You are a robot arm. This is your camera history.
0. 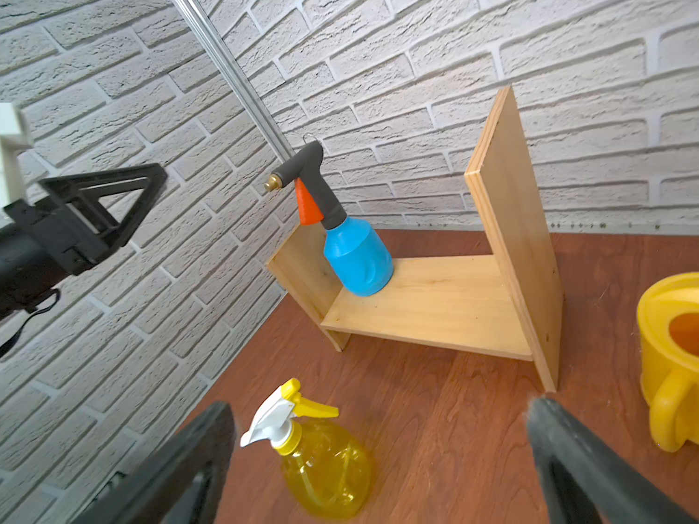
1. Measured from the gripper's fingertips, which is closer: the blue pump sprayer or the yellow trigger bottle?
the yellow trigger bottle
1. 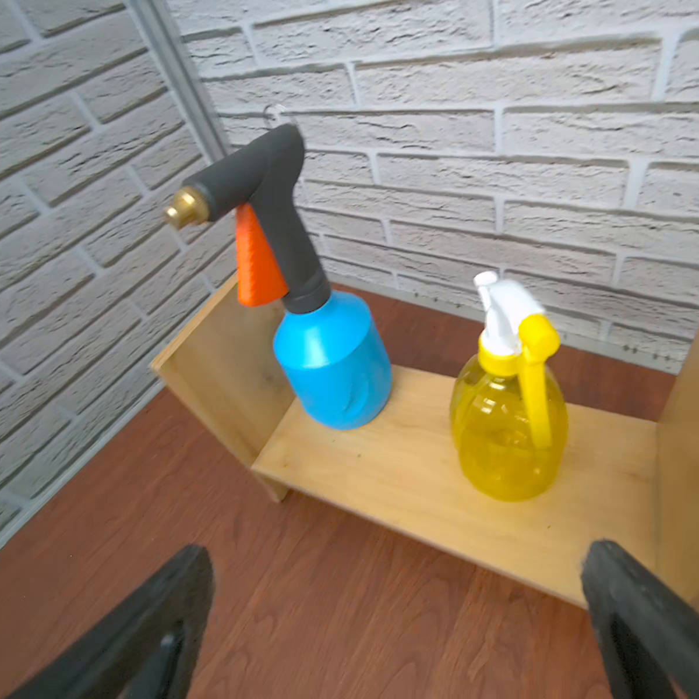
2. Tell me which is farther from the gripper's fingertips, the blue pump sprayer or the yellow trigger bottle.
the blue pump sprayer
